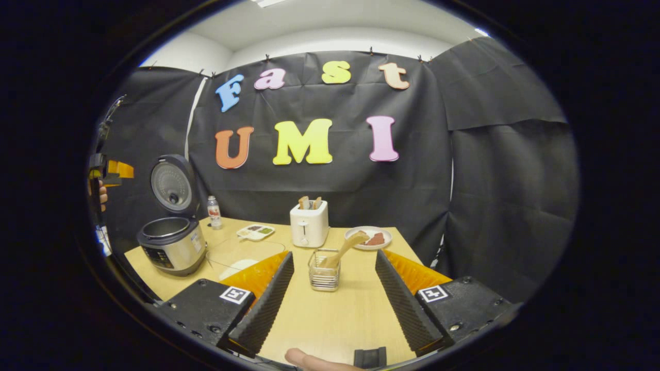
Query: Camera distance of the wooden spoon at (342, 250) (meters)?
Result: 0.350
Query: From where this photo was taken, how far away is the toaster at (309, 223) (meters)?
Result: 0.580
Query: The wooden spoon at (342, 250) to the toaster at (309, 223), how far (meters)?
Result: 0.254
